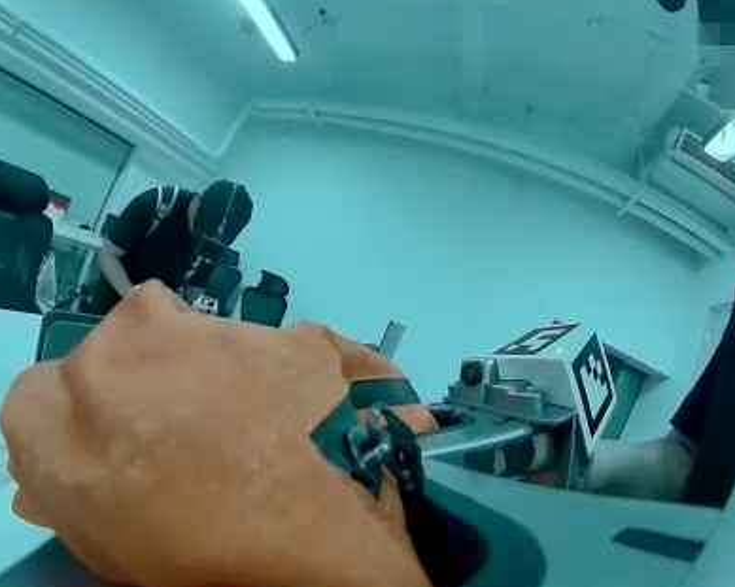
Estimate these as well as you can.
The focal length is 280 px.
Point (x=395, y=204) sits 241 cm from the camera.
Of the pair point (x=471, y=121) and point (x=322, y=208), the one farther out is point (x=322, y=208).
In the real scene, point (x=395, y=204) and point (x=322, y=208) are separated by 68 cm, point to point.
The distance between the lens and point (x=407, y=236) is 233 cm.
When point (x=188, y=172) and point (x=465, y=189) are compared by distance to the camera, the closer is point (x=465, y=189).
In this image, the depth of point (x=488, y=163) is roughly 229 cm.
